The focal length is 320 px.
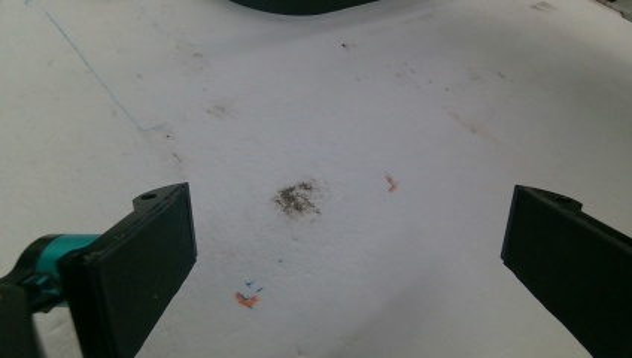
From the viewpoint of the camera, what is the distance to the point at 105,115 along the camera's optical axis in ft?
0.55

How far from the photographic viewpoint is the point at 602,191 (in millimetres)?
221

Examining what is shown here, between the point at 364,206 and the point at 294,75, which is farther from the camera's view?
the point at 294,75

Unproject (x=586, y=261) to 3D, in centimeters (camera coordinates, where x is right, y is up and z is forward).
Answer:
(5.9, -1.8, 7.1)

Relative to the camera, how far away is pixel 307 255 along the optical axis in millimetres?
146

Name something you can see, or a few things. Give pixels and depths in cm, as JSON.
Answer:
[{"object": "small dark stain", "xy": [298, 200], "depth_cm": 16.3}]

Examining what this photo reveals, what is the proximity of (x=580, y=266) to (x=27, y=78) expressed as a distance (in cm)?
24.8

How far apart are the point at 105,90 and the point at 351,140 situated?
0.14 m

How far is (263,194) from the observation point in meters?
0.16

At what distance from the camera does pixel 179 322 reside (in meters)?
0.12

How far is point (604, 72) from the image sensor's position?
349 mm

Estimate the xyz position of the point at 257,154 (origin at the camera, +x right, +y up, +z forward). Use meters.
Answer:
(-0.032, 0.013, 0.175)

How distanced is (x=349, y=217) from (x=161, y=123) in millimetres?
112

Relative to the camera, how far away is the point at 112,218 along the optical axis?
0.14m

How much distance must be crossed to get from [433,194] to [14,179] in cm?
20.2

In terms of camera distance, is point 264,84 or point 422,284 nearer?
point 422,284

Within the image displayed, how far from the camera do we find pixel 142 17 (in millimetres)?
228
